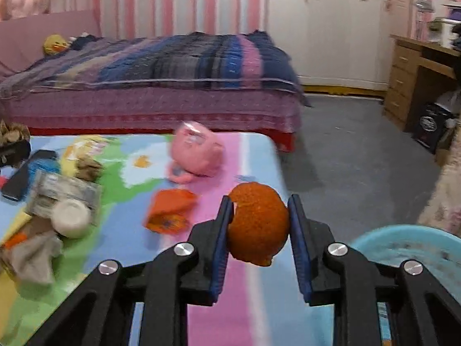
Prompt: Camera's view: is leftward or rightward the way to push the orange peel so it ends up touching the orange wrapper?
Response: Leftward

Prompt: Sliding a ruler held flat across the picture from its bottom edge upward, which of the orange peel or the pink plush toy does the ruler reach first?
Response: The orange peel

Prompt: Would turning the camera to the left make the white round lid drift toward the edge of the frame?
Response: No

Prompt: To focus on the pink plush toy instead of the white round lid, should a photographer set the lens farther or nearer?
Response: Farther

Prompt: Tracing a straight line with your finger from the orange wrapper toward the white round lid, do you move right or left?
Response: Left

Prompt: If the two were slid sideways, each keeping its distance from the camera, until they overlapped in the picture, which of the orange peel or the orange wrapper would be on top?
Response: The orange peel

